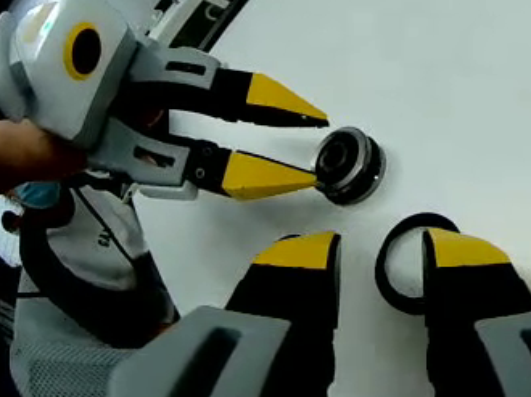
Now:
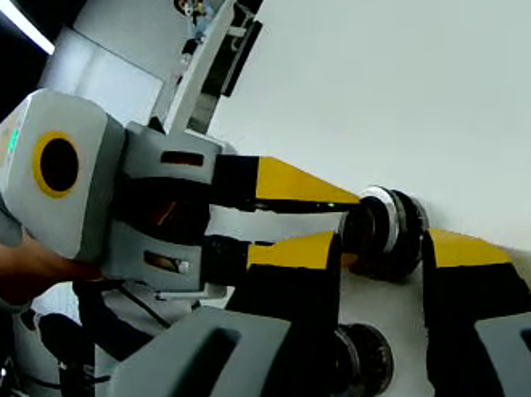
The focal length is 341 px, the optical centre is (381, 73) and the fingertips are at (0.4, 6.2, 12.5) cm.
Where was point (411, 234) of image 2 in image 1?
[370, 168]
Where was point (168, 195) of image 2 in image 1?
[166, 99]
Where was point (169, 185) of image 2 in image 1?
[171, 89]
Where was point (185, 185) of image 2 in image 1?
[186, 90]
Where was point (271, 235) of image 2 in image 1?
[250, 146]
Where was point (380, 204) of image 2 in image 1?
[353, 141]
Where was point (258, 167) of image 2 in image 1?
[251, 81]
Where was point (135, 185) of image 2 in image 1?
[138, 87]
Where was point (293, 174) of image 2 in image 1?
[279, 89]
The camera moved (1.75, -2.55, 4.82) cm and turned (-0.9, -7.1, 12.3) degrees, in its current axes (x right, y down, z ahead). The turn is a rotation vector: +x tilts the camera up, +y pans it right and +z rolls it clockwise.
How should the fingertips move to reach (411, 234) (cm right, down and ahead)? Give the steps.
In image 1: (370, 168)
Lens distortion: too large to triangulate
Depth ≈ 12.8 cm
Right of the camera ≈ 1.2 cm
Down from the camera ≈ 6.6 cm
From the fingertips = (right, down, depth) − fingertips = (1.2, 6.6, 12.8) − (0.4, 6.2, 12.5) = (0.8, 0.4, 0.3) cm
If I closed now, would that point be between the fingertips? yes
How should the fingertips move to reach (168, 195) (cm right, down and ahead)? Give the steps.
In image 1: (166, 99)
Lens distortion: too large to triangulate
Depth ≈ 14.9 cm
Right of the camera ≈ -11.5 cm
Down from the camera ≈ 6.6 cm
From the fingertips = (right, down, depth) − fingertips = (-11.5, 6.6, 14.9) − (0.4, 6.2, 12.5) = (-11.9, 0.4, 2.4) cm
If I closed now, would that point be between the fingertips? no
